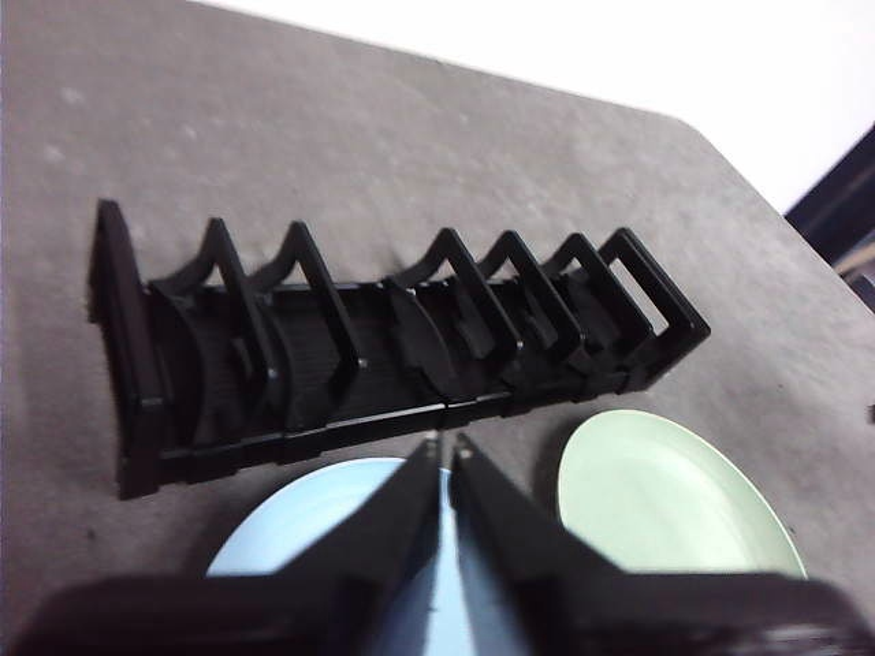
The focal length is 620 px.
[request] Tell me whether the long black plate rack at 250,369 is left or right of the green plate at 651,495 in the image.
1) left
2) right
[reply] 1
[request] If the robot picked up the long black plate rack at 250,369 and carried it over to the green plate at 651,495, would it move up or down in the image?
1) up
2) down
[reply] 2
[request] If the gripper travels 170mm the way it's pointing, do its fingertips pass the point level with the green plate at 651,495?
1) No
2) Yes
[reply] 1
